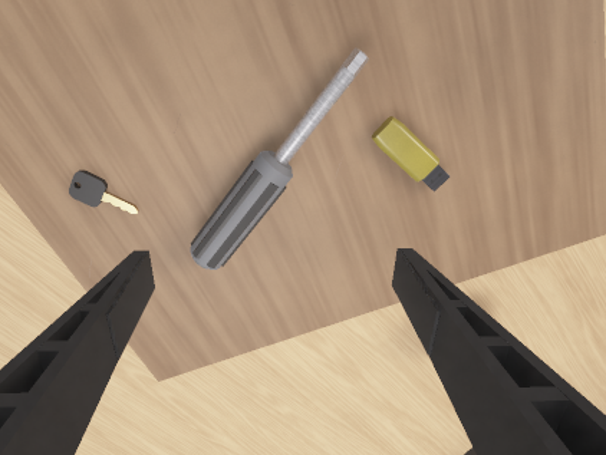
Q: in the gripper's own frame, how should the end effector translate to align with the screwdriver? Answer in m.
left by 0.003, up by 0.002
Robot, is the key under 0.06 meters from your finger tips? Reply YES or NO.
NO.
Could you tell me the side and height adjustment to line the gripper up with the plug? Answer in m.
right by 0.074, up by 0.012
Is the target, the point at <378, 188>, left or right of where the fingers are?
right
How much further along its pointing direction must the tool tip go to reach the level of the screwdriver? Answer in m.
0.087
